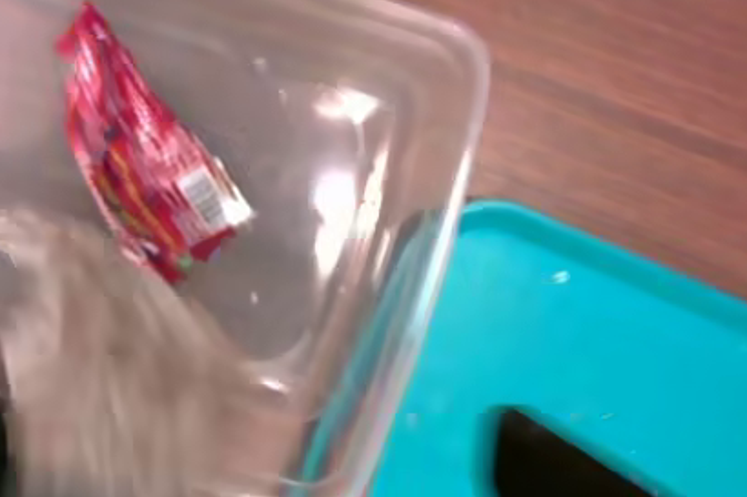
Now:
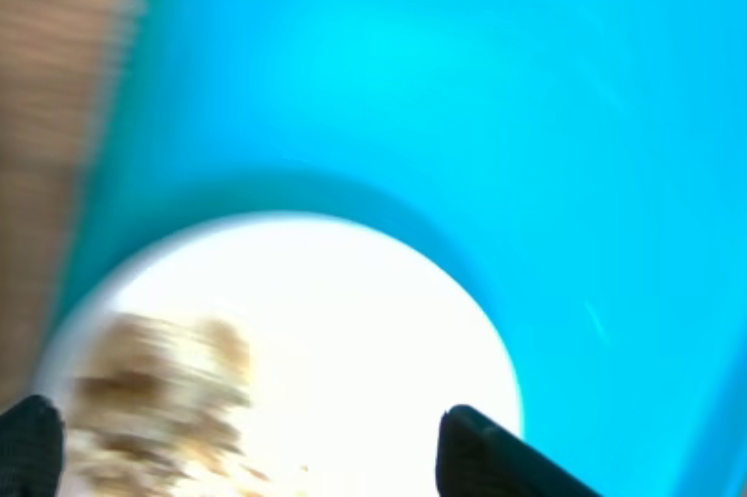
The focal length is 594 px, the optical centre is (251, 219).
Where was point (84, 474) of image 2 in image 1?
out of view
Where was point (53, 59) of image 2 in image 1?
[241, 459]
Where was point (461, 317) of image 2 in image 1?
out of view
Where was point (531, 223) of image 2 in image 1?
out of view
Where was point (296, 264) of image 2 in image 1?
out of view
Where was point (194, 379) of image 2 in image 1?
out of view
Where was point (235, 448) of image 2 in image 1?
out of view
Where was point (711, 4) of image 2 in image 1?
[729, 476]
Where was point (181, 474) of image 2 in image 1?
out of view
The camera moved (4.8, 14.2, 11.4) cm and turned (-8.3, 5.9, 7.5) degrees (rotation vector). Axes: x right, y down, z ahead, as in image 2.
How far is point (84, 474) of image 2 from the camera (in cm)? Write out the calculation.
In image 1: out of view, so can't triangulate
Depth by eye ≈ 23.2 cm
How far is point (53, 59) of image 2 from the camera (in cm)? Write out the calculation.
In image 1: (241, 459)
Lens distortion: small
Corrected for the turn = (241, 459) rotated by (8.3, -5.9, -7.5) degrees = (206, 368)
Disparity in y = 368 - 59 = 309 px
Pixels from centre = 368 - 219 = 149 px
Depth = (focal length · move down - pixels from centre · move ahead) / disparity = (594 · 14.2 - 149 · 11.4) / 309 = (8434.8 - 1698.6) / 309 = 6736.2 / 309 = 21.8 cm
